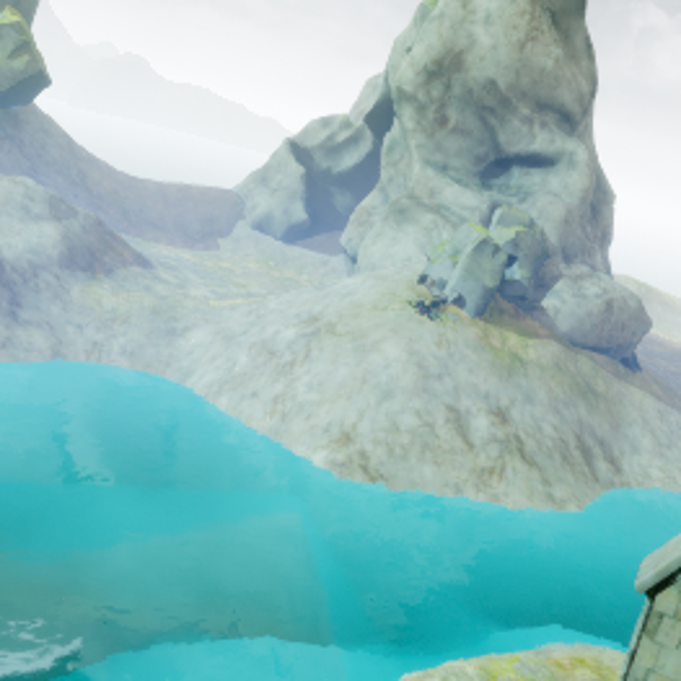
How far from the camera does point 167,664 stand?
2337cm

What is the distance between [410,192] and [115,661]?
33.5 metres

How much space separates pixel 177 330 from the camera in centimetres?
4549

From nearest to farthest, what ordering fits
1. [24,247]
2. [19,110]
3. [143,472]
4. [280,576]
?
[280,576] < [143,472] < [24,247] < [19,110]

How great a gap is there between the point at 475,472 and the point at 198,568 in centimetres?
1279

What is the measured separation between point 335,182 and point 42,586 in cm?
4683

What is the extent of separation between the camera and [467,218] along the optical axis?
4882 centimetres

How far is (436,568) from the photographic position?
33.0 meters

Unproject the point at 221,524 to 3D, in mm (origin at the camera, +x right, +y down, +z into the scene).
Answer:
(-4769, 7596, 34082)

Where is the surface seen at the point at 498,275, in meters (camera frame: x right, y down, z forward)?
(8.52, -3.37, 43.77)

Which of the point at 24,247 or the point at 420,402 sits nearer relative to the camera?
the point at 420,402

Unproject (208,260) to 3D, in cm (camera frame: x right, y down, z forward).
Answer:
(-980, -594, 6448)

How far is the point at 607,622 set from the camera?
3450 centimetres

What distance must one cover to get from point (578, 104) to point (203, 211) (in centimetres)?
3294

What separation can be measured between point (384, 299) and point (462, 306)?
4128mm

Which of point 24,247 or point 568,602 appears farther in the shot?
point 24,247

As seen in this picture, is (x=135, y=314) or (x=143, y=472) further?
(x=135, y=314)

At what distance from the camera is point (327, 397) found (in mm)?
38749

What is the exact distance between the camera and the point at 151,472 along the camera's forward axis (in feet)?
125

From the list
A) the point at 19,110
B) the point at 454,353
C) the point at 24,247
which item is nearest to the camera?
the point at 454,353

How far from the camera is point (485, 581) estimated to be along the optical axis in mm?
33916

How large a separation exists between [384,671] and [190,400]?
829 inches

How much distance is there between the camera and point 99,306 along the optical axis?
151 ft
